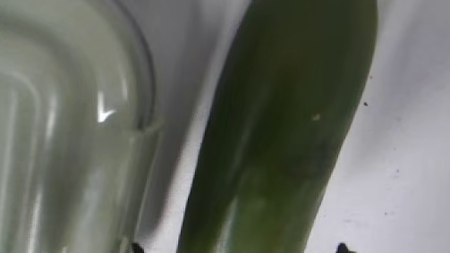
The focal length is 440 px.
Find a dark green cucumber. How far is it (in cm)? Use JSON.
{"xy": [296, 71], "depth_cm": 11.3}
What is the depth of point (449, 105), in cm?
15.0
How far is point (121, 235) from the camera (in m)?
0.181
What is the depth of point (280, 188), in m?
0.126
